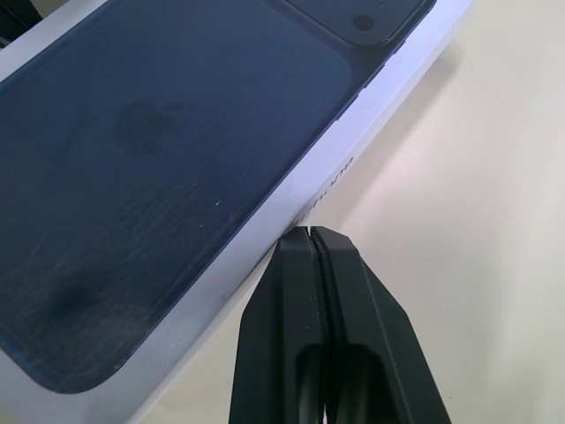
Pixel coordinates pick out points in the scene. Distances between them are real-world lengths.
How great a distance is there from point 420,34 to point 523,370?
0.131 metres

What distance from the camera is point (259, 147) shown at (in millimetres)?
96

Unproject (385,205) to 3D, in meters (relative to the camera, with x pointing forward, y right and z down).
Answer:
(0.143, 0.044, -0.003)

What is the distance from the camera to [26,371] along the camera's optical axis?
0.077 m

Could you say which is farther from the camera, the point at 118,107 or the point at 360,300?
the point at 118,107

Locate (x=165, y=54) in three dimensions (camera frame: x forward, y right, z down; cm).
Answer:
(10.3, -3.4, -4.7)

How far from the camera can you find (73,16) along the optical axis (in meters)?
0.106

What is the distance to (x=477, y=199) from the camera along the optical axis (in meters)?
0.148

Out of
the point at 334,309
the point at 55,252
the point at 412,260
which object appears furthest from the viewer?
the point at 412,260

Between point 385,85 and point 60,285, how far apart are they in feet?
0.338

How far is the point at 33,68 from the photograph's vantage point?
99 mm

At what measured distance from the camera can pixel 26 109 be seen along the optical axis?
9.6 centimetres

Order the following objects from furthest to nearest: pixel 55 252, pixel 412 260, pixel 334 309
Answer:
pixel 412 260 → pixel 55 252 → pixel 334 309

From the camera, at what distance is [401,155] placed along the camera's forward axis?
0.148 metres

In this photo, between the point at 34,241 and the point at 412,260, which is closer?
the point at 34,241

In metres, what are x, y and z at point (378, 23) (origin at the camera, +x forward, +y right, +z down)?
(0.110, 0.032, -0.060)

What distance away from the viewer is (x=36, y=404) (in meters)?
0.075

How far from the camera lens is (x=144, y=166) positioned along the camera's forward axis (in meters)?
0.093

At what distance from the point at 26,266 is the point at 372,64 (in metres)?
0.109

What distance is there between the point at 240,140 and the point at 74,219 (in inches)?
1.87

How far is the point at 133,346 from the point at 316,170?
0.206ft

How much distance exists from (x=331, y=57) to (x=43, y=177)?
88 millimetres
